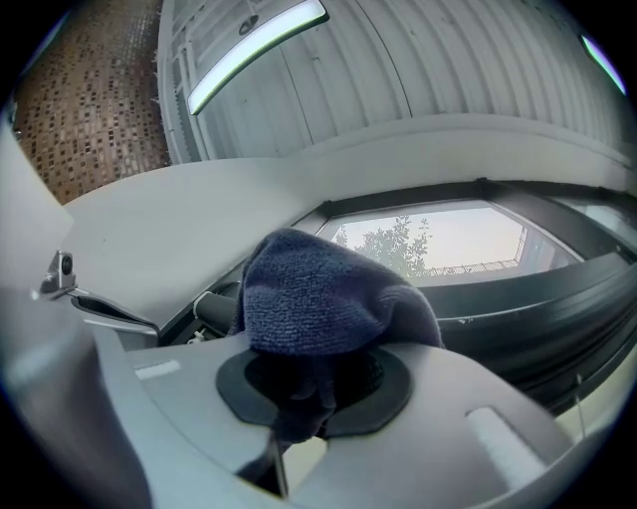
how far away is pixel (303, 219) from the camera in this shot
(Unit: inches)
24.7in.
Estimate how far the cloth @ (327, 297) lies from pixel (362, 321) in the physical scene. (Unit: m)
Best guess: 0.020m.
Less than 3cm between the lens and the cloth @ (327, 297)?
no
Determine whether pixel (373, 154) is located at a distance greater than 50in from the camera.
no
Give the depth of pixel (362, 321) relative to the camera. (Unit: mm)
It's 64mm away.
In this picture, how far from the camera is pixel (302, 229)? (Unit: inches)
Estimated at 23.9in.
